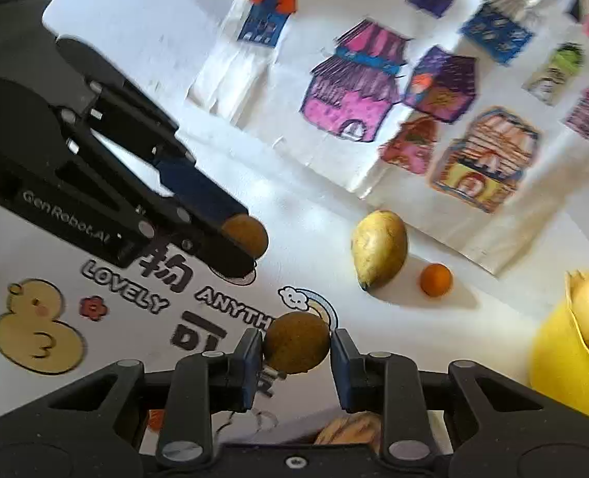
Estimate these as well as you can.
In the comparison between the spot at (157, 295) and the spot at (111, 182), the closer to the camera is the spot at (111, 182).
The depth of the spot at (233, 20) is 30.9 cm.
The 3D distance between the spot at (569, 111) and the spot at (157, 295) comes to 37.2 cm.
